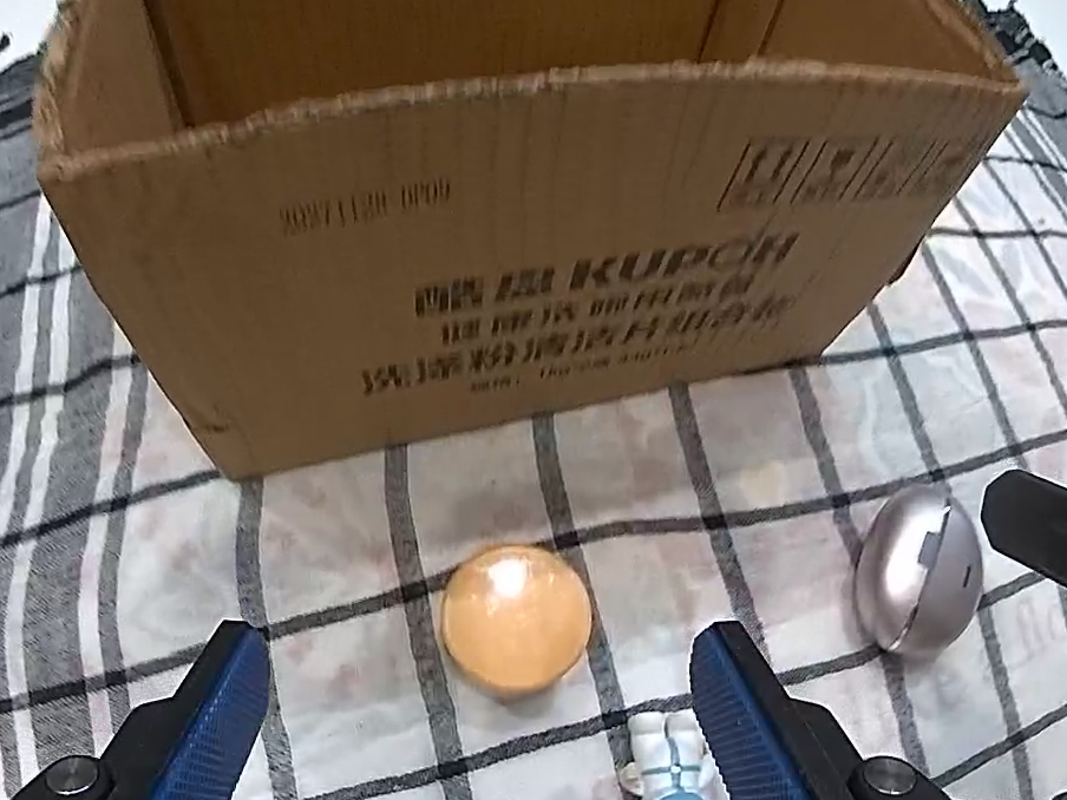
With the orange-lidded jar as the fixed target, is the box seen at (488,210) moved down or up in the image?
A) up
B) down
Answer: B
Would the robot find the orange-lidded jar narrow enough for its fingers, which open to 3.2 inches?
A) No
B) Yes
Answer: B
